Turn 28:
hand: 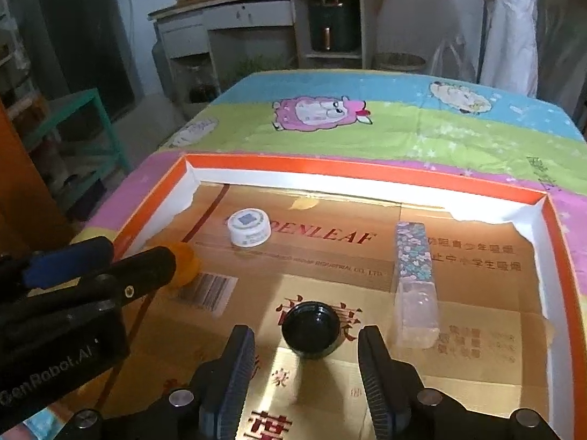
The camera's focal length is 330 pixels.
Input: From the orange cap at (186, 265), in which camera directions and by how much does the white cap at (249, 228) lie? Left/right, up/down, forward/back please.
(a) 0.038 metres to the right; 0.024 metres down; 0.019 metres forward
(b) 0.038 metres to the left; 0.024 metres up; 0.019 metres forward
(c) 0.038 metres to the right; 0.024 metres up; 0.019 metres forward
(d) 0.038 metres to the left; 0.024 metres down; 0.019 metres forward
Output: (c) 0.038 metres to the right; 0.024 metres up; 0.019 metres forward
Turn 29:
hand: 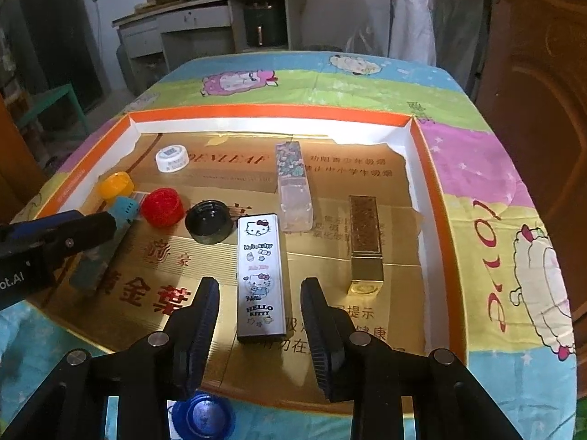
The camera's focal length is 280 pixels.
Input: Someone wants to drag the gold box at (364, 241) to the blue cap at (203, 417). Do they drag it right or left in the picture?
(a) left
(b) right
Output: (a) left
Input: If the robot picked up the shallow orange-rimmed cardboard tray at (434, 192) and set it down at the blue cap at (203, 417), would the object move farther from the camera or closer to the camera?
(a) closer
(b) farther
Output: (a) closer
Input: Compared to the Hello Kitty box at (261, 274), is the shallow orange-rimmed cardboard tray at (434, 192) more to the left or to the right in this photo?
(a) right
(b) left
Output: (a) right
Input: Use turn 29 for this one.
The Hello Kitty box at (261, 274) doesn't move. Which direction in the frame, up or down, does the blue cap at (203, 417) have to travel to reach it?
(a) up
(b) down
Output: (a) up
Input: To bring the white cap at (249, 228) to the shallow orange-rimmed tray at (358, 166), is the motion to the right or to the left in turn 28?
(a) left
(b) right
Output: (b) right
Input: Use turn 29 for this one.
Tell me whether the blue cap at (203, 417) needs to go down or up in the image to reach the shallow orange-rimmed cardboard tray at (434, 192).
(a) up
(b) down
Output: (a) up
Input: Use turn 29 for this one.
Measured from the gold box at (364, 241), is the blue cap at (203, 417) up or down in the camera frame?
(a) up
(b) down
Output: (b) down
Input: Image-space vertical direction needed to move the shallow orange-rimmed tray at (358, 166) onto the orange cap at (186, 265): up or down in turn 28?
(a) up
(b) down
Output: (b) down
